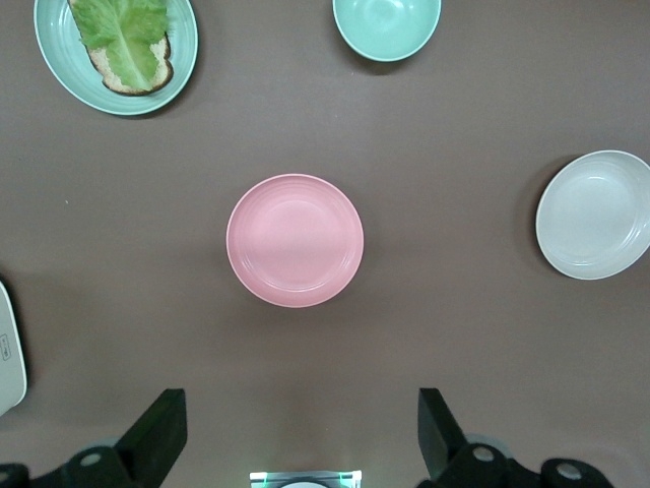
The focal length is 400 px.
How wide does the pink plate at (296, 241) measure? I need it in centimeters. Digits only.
19.8

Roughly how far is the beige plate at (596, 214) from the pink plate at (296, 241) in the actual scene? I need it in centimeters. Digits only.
46.1

